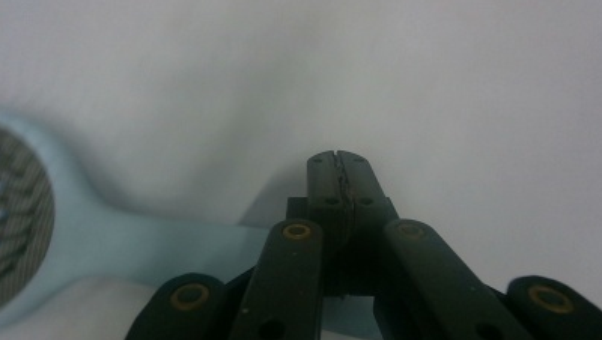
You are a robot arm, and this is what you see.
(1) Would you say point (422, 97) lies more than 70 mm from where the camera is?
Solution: Yes
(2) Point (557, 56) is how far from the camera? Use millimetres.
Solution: 130 mm
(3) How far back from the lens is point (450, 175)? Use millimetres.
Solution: 122 mm
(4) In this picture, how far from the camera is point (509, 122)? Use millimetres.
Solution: 126 mm
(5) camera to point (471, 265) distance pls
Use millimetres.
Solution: 119 mm
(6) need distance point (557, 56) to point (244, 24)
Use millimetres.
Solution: 127 mm
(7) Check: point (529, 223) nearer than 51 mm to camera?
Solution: No
